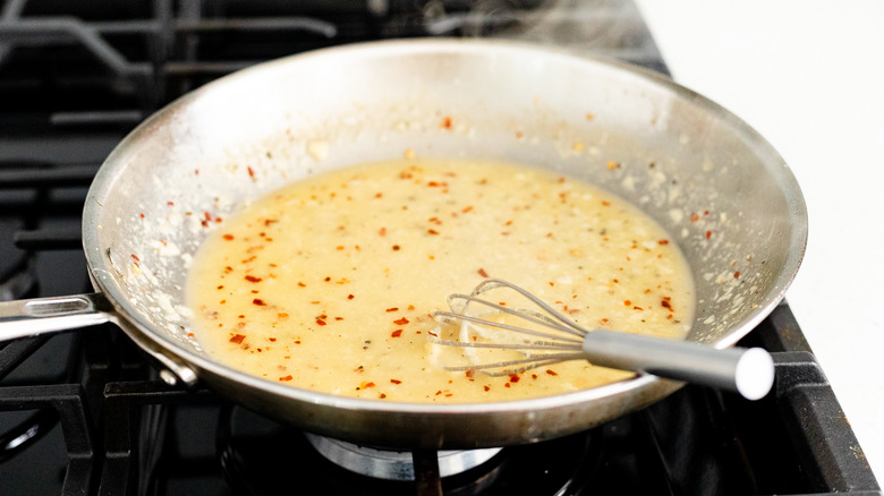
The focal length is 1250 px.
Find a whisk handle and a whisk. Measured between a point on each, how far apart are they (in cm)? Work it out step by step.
Whisk handle: pixel (685, 361), depth ≈ 42.1 cm
Whisk: pixel (592, 347), depth ≈ 44.2 cm
Gap in the image plane ≈ 2.9 cm
Depth gap = 44.2 - 42.1 = 2.1 cm
Distance = sqrt(gap in the image plane^2 + depth gap^2) = sqrt(2.9^2 + 2.1^2) = 3.6 cm
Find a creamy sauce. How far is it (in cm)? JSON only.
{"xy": [405, 262], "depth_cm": 61.6}
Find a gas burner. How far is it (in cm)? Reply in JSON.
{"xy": [394, 458], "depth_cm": 50.8}
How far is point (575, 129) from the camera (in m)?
0.69
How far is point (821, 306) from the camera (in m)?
0.55
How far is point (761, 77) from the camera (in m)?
0.70
